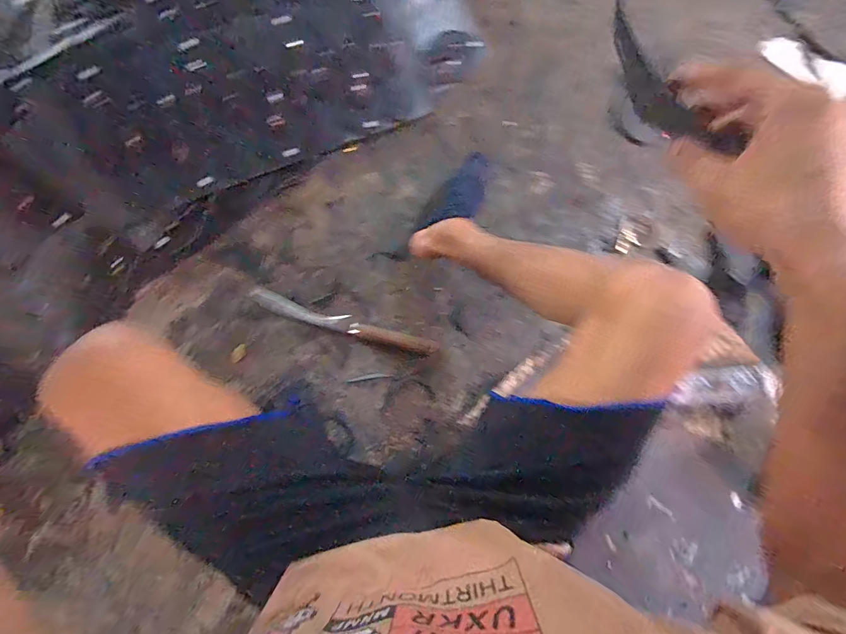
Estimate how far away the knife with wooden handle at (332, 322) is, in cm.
76.7
